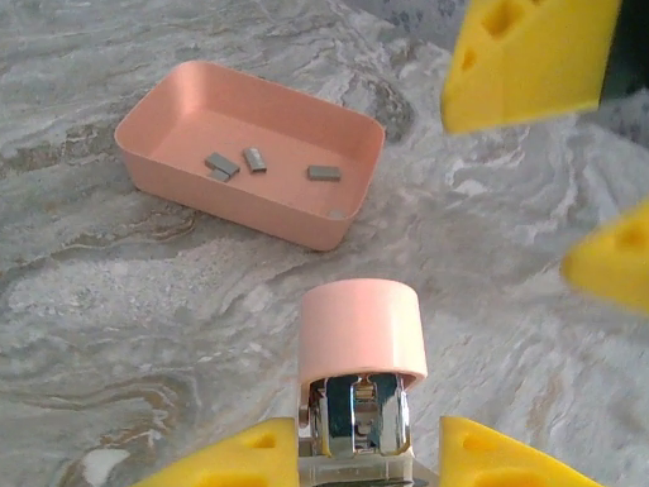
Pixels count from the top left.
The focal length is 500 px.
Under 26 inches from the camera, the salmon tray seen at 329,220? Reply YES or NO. YES
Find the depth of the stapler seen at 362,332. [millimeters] 77 millimeters
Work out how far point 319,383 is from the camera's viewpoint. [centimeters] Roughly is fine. 8 centimeters
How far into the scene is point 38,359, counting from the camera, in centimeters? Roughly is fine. 29 centimeters
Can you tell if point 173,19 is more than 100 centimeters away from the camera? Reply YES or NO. NO
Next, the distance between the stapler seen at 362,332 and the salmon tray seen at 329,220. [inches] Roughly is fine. 11 inches
